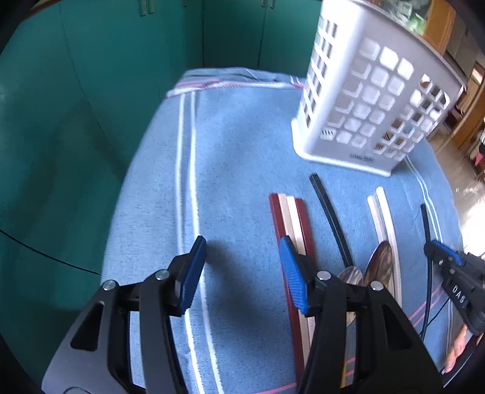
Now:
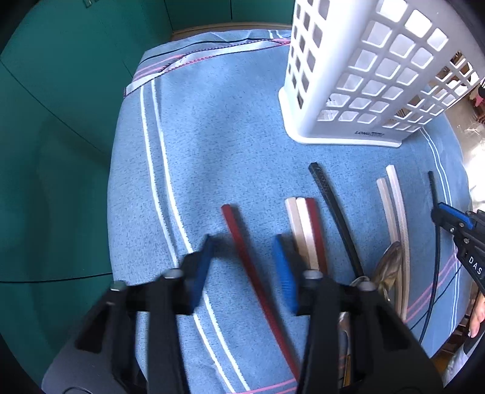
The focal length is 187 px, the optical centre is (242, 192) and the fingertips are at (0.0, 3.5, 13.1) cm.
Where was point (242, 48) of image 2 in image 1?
[268, 85]
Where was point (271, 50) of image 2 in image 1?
[290, 91]
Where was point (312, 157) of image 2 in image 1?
[313, 170]
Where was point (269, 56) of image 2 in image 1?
[288, 95]
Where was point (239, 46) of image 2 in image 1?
[266, 83]
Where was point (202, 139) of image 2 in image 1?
[227, 139]
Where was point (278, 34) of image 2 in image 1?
[297, 80]
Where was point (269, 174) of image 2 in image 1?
[277, 176]
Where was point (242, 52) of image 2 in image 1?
[268, 88]
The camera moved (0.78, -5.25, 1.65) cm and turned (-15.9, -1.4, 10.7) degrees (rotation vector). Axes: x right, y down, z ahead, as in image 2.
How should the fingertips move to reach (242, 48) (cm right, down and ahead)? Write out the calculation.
Match in image 1: (268, 85)
Lens distortion: too large to triangulate
Depth by eye ~ 16.7 cm
Right of the camera ~ 0.0 cm
Down from the camera ~ -16.5 cm
Offset = (right, down, depth) - fingertips = (0.0, -16.5, 16.7) - (0.0, 3.5, 13.1) = (0.0, -20.0, 3.6) cm
Between the fingers? no
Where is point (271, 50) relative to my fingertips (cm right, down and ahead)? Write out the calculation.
Match in image 1: (290, 91)
Lens distortion: too large to triangulate
Depth by eye ~ 16.5 cm
Right of the camera ~ 3.3 cm
Down from the camera ~ -16.2 cm
Offset = (right, down, depth) - fingertips = (3.3, -16.2, 16.5) - (0.0, 3.5, 13.1) = (3.3, -19.7, 3.4) cm
Between the fingers? no
